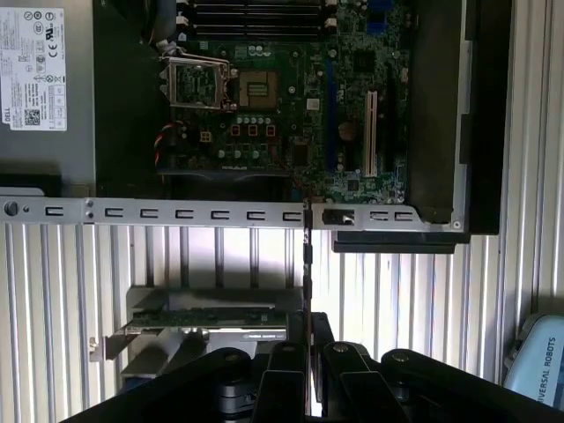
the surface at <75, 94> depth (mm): 226
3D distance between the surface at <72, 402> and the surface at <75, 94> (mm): 363
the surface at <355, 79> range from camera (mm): 363
